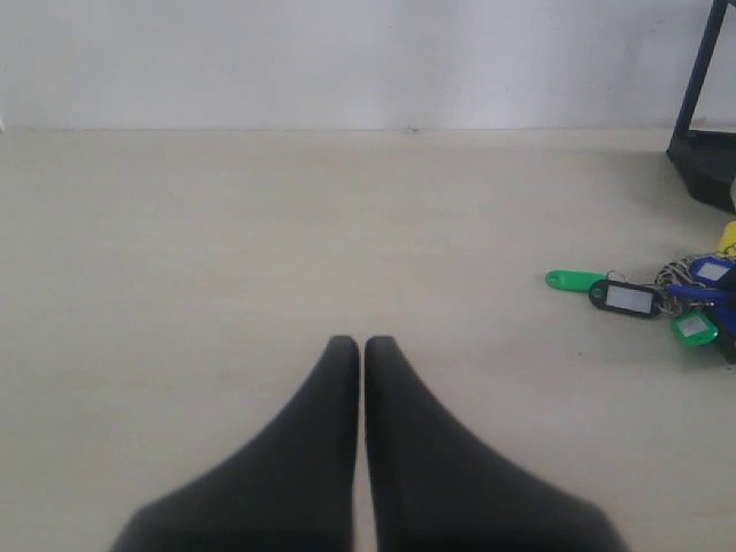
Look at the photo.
**Question:** Please report the distance between the lens and point [643, 466].
a: 30.3cm b: 17.3cm
**Answer:** a

**Question:** Tell me if point [449, 275] is nearer to the camera than 33cm.
a: Yes b: No
**Answer:** b

**Question:** Which of these two is further from the camera: point [273, 112], point [726, 465]?
a: point [726, 465] b: point [273, 112]
**Answer:** b

**Question:** Find the real distance, not the image one, between point [643, 466] and point [726, 465].
a: 1.3cm b: 4.3cm c: 2.3cm
**Answer:** b

**Question:** Who's farther from the camera here, point [406, 423] or point [336, 79]?
a: point [336, 79] b: point [406, 423]
**Answer:** a

**Question:** What's the z-distance of point [431, 123] from the camera?
a: 68.5cm b: 114.2cm c: 318.1cm d: 190.6cm
**Answer:** a

